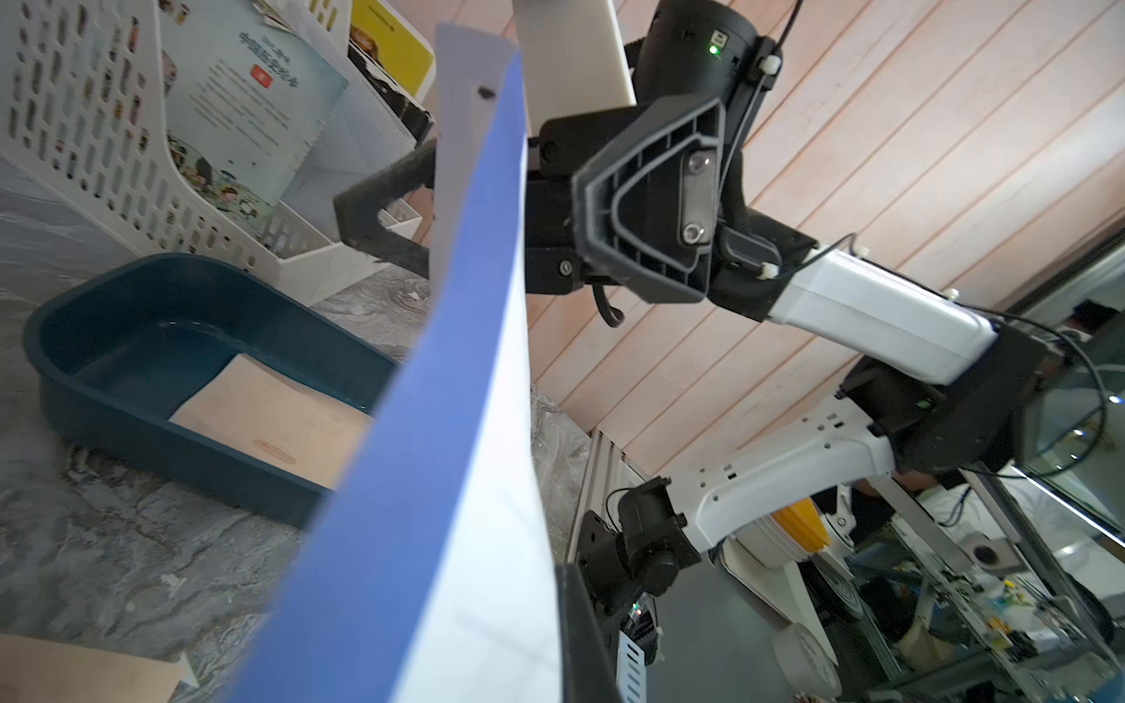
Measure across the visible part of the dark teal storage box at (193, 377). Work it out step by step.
True size ≈ 16.0 cm
Endpoints: (143, 469), (249, 276)
Size in pixels = √((249 - 143)² + (469 - 276)²) = 220 px
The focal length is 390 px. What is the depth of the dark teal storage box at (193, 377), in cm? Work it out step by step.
Distance from the camera = focal length · true size / size in pixels = 390 · 16.0 / 220 = 28.4 cm
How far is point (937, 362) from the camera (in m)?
0.307
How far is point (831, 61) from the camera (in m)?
0.521
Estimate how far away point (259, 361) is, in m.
0.369
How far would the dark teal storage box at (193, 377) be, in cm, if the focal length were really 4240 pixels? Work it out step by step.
Distance from the camera = focal length · true size / size in pixels = 4240 · 16.0 / 220 = 308.4 cm
